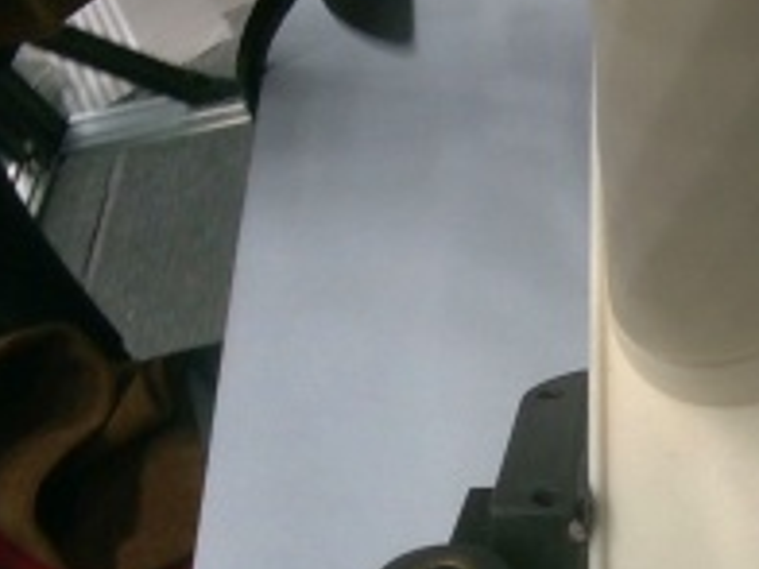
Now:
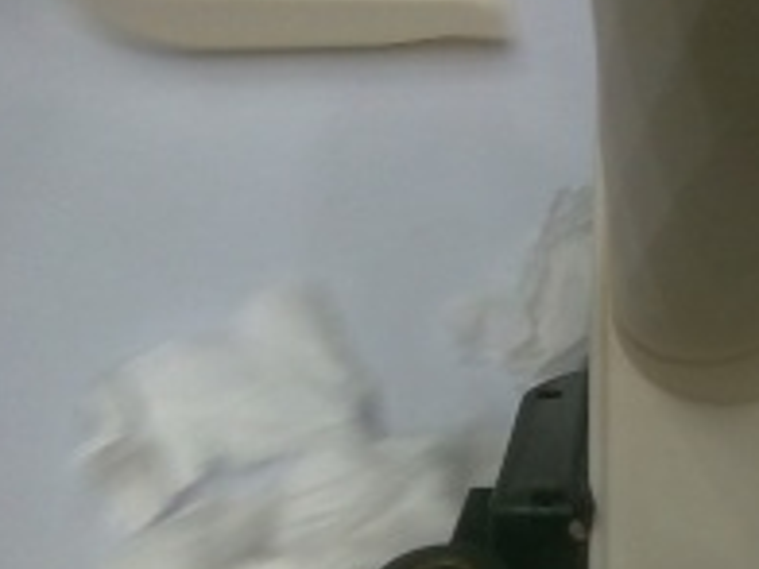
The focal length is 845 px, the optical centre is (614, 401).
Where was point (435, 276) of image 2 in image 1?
out of view
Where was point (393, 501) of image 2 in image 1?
out of view
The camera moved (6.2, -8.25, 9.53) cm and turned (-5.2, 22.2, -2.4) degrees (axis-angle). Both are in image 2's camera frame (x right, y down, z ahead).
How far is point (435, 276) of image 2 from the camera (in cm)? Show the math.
Match in image 1: out of view, so can't triangulate
Depth ≈ 17.8 cm
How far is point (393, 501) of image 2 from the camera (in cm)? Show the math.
Match in image 1: out of view, so can't triangulate
Depth ≈ 15.7 cm
